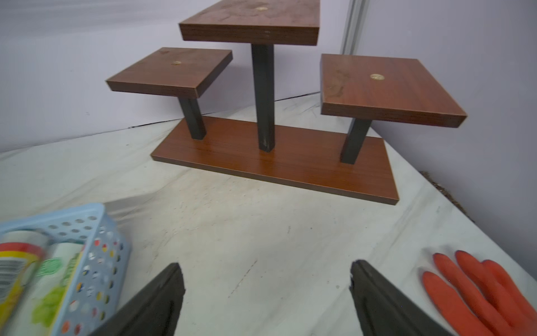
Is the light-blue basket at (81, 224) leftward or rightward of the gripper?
left
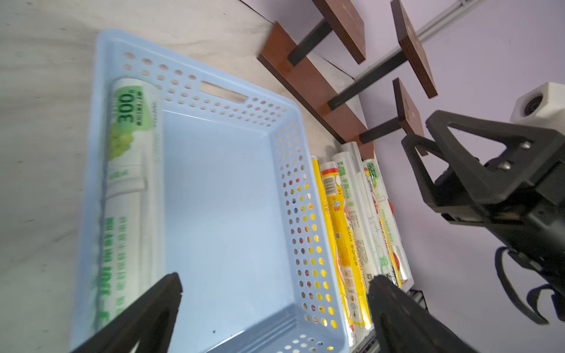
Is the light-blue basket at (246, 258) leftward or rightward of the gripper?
left
